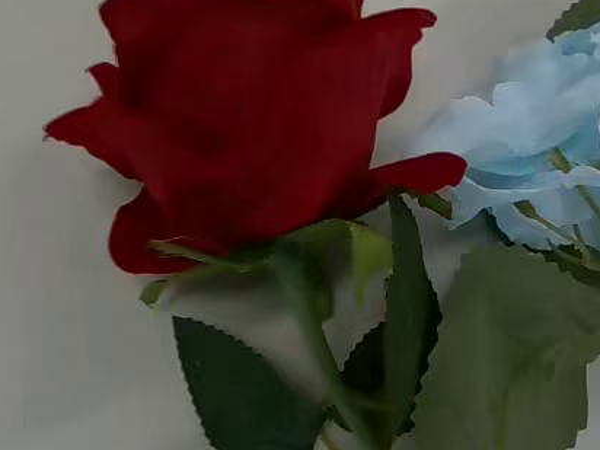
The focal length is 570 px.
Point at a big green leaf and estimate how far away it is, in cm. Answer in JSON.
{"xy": [236, 396], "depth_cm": 15.9}
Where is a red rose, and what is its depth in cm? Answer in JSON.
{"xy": [229, 102], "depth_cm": 10.6}
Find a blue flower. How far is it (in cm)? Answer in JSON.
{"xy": [568, 123], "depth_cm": 14.3}
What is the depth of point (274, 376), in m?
0.160
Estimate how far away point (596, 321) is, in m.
0.174
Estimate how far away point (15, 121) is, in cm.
15.4
